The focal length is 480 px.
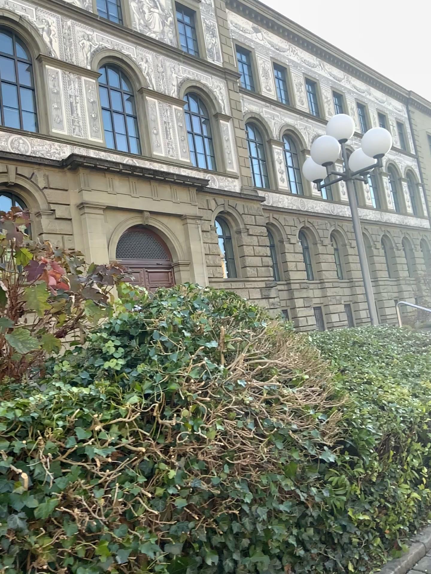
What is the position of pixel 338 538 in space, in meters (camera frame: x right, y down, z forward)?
(0.76, 1.57, 2.90)

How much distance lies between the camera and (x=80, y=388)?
2277 millimetres

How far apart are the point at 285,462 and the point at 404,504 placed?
1134 mm

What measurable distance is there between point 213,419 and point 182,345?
45 centimetres

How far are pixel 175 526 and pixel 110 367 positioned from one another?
84cm

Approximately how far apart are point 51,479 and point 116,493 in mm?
269

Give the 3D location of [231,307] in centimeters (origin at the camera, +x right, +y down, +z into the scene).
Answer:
(12, 18, 332)

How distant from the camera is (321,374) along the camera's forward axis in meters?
3.30

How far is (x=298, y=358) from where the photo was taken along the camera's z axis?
3.24 metres

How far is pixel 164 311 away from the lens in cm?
288

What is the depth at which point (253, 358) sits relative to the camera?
3.00 metres

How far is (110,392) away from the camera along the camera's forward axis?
2.39m

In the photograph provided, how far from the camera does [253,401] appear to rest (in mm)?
2715

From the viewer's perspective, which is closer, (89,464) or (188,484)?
(89,464)

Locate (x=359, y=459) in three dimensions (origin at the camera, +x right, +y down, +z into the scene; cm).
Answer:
(99, 123, 326)

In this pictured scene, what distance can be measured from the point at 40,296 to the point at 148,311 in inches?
25.3

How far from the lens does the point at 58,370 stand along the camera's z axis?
259cm

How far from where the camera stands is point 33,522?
1763 millimetres

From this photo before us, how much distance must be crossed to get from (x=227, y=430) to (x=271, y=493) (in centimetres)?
42
